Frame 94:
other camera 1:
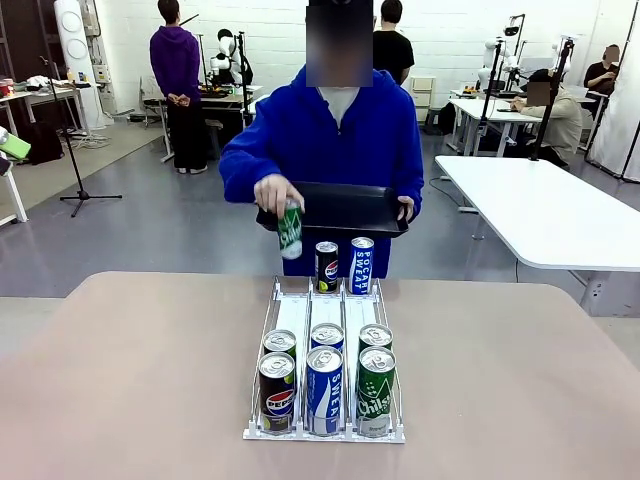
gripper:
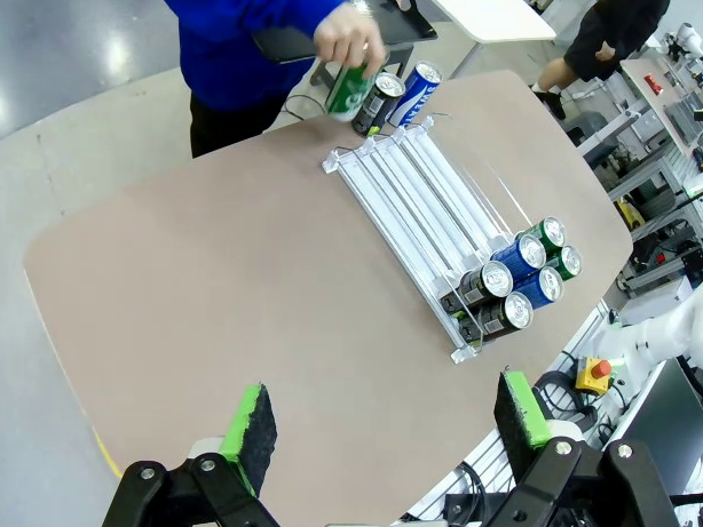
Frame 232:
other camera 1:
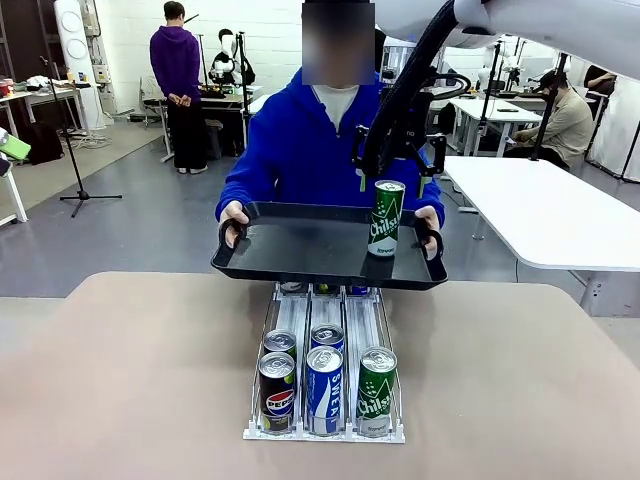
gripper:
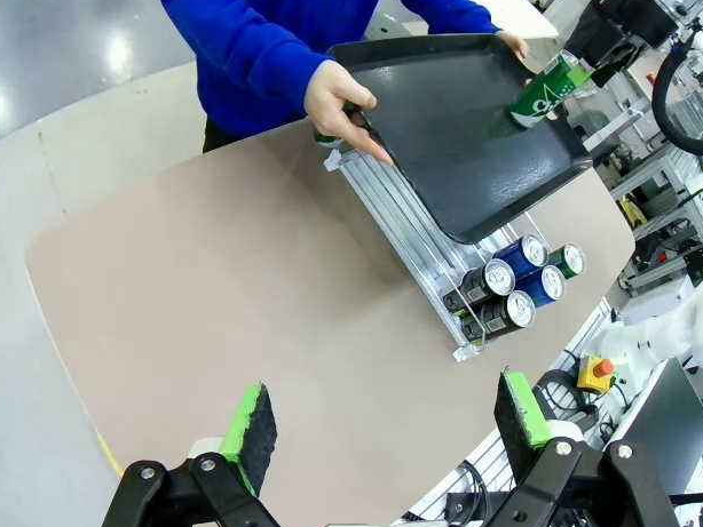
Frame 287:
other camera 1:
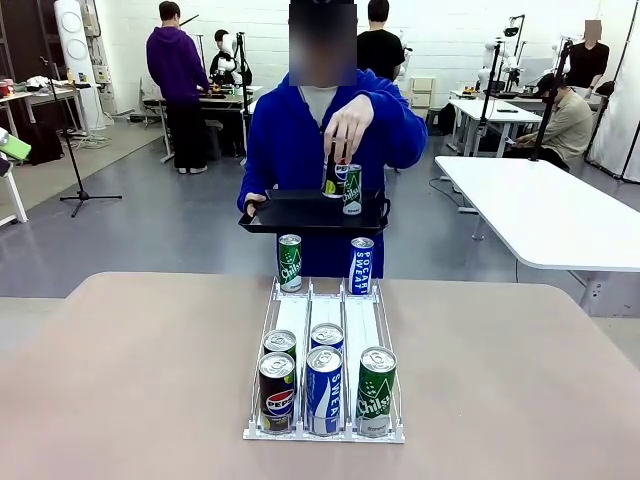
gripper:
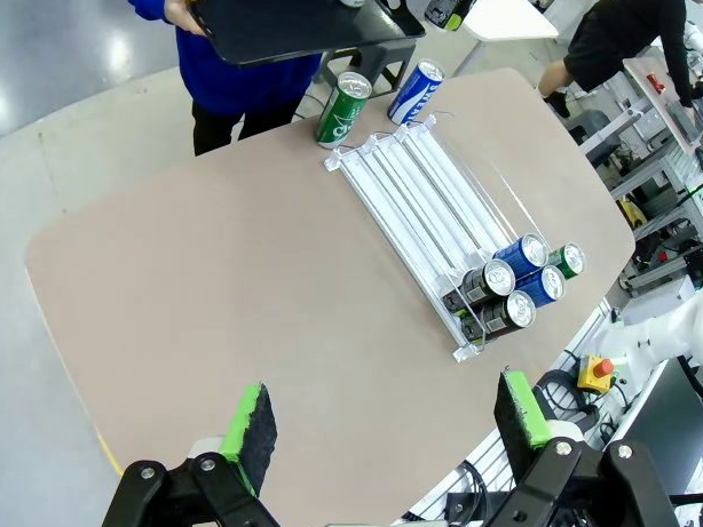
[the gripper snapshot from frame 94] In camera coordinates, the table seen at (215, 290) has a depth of 527 millimeters.
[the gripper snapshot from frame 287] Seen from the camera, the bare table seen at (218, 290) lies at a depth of 525 millimeters.
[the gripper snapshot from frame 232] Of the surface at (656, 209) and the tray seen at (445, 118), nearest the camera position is the tray seen at (445, 118).
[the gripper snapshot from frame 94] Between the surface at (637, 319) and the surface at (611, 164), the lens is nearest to the surface at (637, 319).
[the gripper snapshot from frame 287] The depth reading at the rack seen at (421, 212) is 682 millimeters.
